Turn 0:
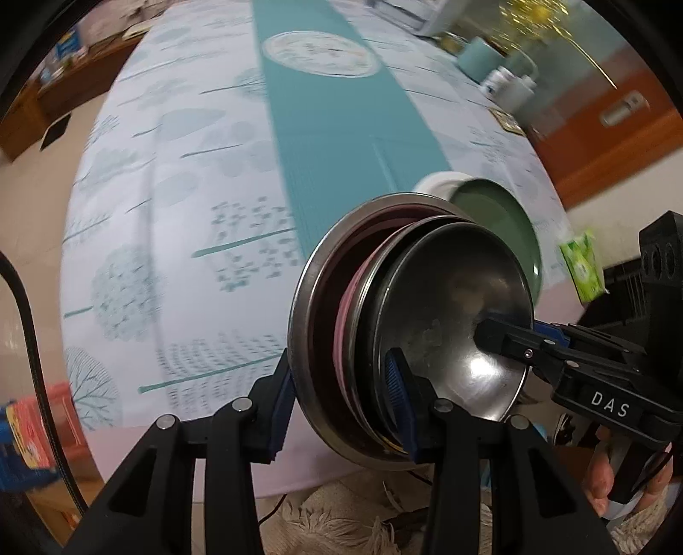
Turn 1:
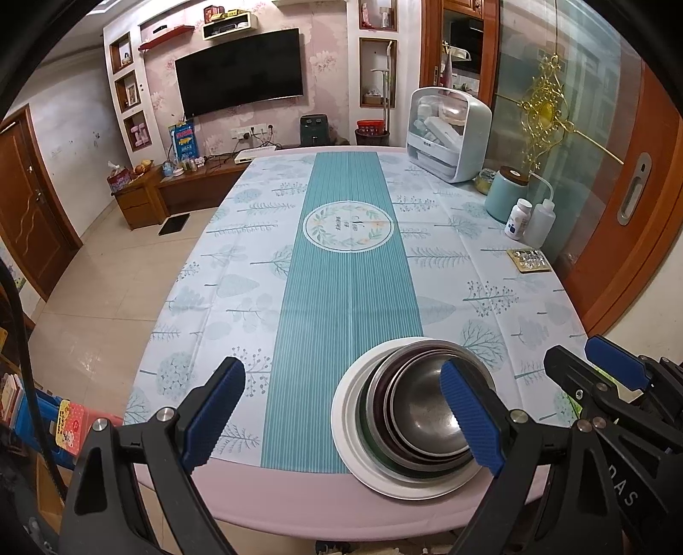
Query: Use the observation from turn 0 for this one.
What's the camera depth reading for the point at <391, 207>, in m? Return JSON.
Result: {"answer_m": 0.123}
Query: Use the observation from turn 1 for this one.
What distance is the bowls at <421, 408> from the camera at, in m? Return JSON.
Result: {"answer_m": 0.242}
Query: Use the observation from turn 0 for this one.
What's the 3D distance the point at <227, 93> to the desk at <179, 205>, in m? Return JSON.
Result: {"answer_m": 0.178}
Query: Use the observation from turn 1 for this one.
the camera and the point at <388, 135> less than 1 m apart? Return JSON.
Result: {"answer": false}
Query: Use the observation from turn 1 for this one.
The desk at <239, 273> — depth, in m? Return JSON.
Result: {"answer_m": 0.498}
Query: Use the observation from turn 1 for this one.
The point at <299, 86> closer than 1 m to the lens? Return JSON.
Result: {"answer": false}
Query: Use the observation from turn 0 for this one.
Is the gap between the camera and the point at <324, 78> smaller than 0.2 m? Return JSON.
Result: {"answer": false}
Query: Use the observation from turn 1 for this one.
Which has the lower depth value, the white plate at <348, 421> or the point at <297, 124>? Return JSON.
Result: {"answer": "white plate at <348, 421>"}
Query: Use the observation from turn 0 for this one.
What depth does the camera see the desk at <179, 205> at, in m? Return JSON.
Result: {"answer_m": 0.204}
